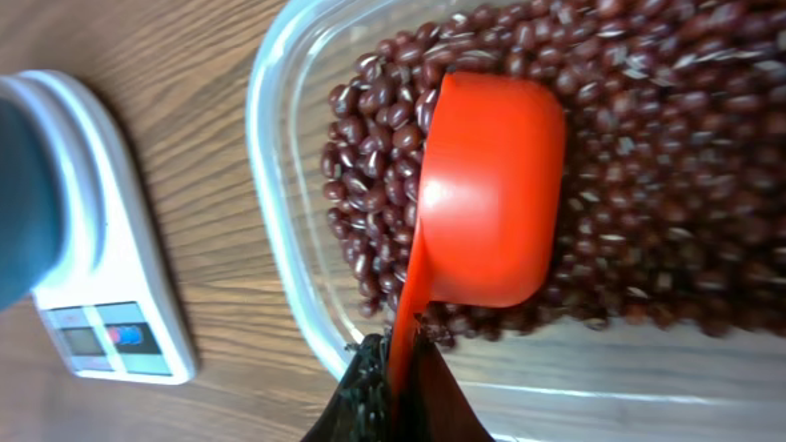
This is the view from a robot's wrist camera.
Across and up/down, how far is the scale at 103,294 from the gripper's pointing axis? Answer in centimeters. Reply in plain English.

The alignment correction needed for the scale at 103,294 in the gripper's frame is 20.5 centimeters to the left and 10.5 centimeters down.

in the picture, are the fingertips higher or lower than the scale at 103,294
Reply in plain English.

The fingertips are lower in the picture.

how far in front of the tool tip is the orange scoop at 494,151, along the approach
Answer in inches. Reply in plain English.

To be level with the orange scoop at 494,151, the gripper must still advance 0.8 inches.

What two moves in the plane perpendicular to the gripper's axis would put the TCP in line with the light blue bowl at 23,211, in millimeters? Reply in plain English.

To center the light blue bowl at 23,211 on the tool axis, the gripper moves 206 millimeters to the left and 29 millimeters down.

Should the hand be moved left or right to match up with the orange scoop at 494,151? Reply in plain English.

To bring the tool in line with the orange scoop at 494,151, nudge it right.

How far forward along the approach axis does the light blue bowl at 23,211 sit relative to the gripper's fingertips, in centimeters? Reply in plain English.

Only counting the approach direction, the light blue bowl at 23,211 is forward of the fingertip plane by 13.2 centimeters.

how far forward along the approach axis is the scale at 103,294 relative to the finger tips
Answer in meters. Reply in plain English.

The forward offset of the scale at 103,294 from the gripper's fingertips along the tool axis is 0.160 meters.

